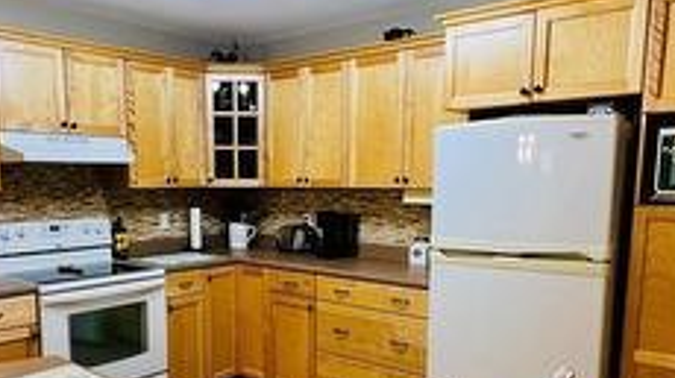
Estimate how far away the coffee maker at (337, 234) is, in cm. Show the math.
Opposite edges: (337, 210), (337, 259)
Actual span ~ 31.7 cm
Span in pixels = 259 - 210 = 49 px
Focal length ~ 610 px
Depth = focal length * actual span / span in pixels = 610 * 31.7 / 49 = 394.6 cm
